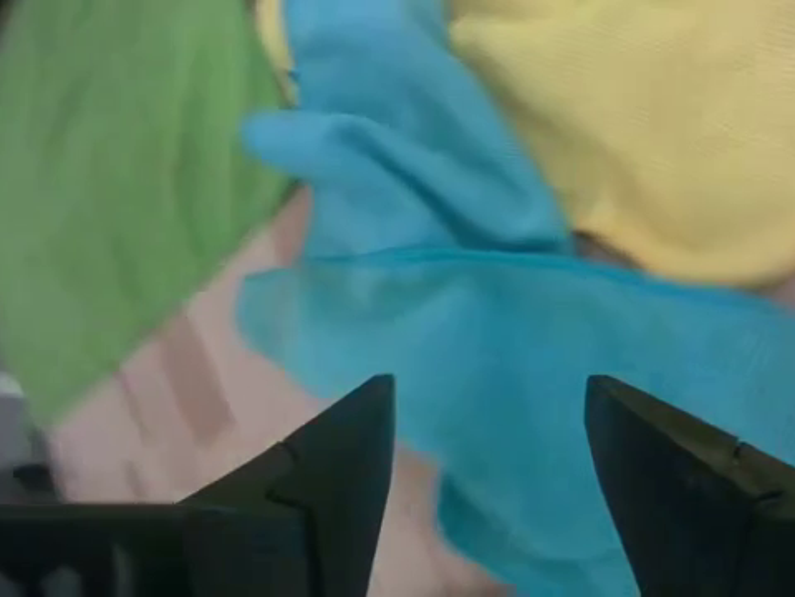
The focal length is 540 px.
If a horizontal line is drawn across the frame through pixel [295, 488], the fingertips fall above it.
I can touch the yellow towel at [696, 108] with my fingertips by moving 3.1 inches to the right, 2.1 inches up and 4.0 inches forward.
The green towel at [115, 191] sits 14.0 inches from the gripper's fingertips.
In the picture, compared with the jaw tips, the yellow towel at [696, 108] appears higher.
